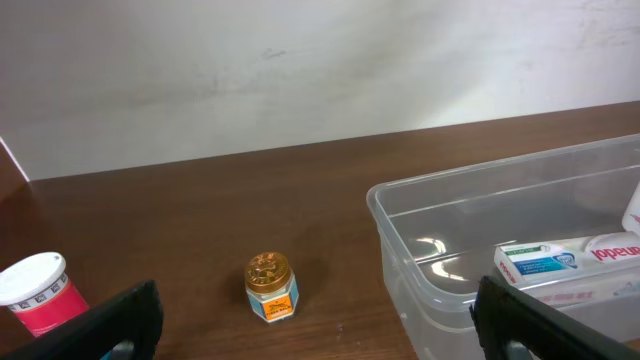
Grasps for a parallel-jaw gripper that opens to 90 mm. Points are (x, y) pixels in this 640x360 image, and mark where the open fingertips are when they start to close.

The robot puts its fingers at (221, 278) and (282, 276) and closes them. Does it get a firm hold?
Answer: No

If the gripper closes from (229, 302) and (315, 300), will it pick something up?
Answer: Yes

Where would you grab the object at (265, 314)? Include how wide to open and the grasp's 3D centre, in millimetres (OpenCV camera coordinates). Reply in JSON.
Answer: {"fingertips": [[237, 304], [307, 281]], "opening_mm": 65, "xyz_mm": [-43, 101, 293]}

